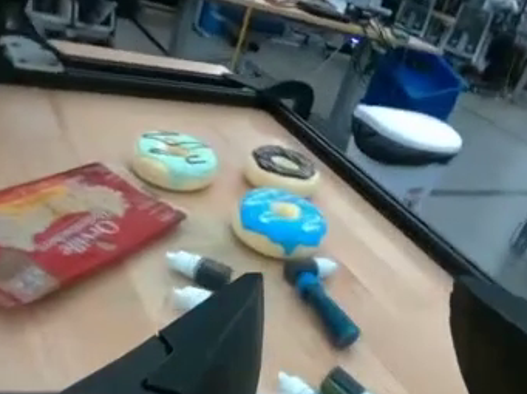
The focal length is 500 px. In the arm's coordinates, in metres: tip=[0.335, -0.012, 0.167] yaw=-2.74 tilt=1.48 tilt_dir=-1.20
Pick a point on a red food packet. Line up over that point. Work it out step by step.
Red food packet: pixel (34, 234)
Spot straight below the gripper: below the picture
Error right in the picture ≈ -0.161 m
Error up in the picture ≈ 0.202 m
Picture right, in the arm's axes = (cos(yaw), sin(yaw)) = (cos(-2.74), sin(-2.74)) = (-0.920, -0.391)
Picture up, in the arm's axes = (-sin(yaw), cos(yaw)) = (0.391, -0.920)
Move = error right × picture right + error up × picture up = -0.161 × (-0.920, -0.391) + 0.202 × (0.391, -0.920) = (0.227, -0.123) m
Target = tip + move = (0.335, -0.012) + (0.227, -0.123) = (0.562, -0.135) m
Distance to move = √(0.227² + (-0.123)²) = 0.258 m
Lined up already (within 0.02 m)? 0.258 ≥ 0.02, so no
